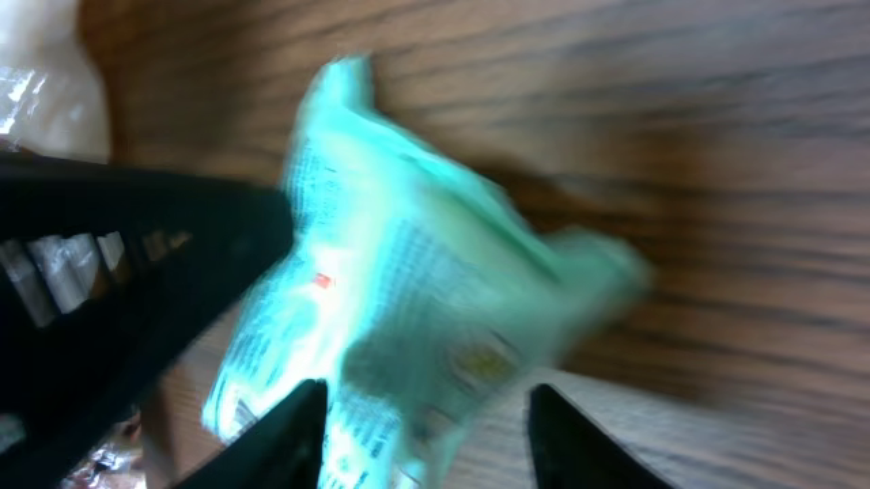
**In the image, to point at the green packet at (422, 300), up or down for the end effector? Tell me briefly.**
In the picture, up.

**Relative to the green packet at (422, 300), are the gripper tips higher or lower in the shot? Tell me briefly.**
The gripper tips are lower in the shot.

